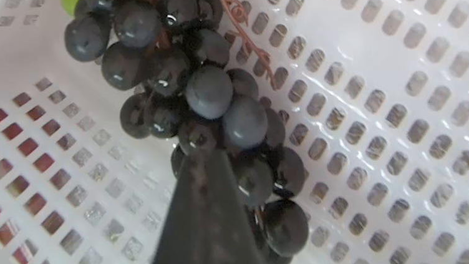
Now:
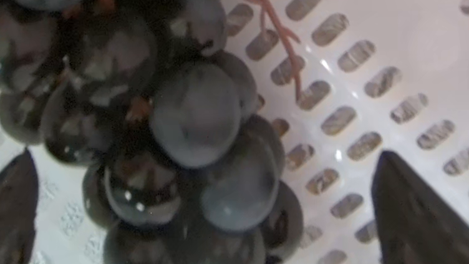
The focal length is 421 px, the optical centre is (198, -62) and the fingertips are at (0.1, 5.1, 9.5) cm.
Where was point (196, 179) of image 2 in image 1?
[219, 125]
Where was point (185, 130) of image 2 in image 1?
[201, 101]
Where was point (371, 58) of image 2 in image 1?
[324, 59]
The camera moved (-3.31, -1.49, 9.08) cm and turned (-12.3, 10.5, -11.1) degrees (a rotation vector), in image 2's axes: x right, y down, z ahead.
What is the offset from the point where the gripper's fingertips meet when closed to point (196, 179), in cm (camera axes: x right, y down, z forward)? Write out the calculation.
Same point in image 1: (219, 125)
Lens distortion: small
Corrected for the turn = (219, 125) rotated by (12.3, -10.5, 11.1) degrees = (117, 20)
Parallax in y = 20 - 179 = -159 px
Pixels from centre = 20 - (-62) = 82 px
Depth = (focal length * move down - pixels from centre * move ahead) / parallax = (421 * (-1.49) - 82 * 9.08) / (-159) = (-627.29 - 744.56) / (-159) = -1371.85 / (-159) = 8.6 cm
Right of the camera: about 0.0 cm
Down from the camera: about 4.6 cm
Offset = (right, down, depth) - fingertips = (0.0, 4.6, 8.6) - (0.1, 5.1, 9.5) = (-0.1, -0.5, -0.9) cm
Between the fingers? yes
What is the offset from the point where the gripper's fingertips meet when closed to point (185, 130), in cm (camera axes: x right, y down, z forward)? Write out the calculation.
Same point in image 1: (201, 101)
Lens distortion: small
Corrected for the turn = (201, 101) rotated by (12.3, -10.5, 11.1) degrees = (103, -3)
Parallax in y = -3 - 130 = -133 px
Pixels from centre = -3 - (-62) = 59 px
Depth = (focal length * move down - pixels from centre * move ahead) / parallax = (421 * (-1.49) - 59 * 9.08) / (-133) = (-627.29 - 535.72) / (-133) = -1163.01 / (-133) = 8.7 cm
Right of the camera: about -0.3 cm
Down from the camera: about 3.7 cm
Offset = (right, down, depth) - fingertips = (-0.3, 3.7, 8.7) - (0.1, 5.1, 9.5) = (-0.4, -1.4, -0.8) cm
Between the fingers? maybe
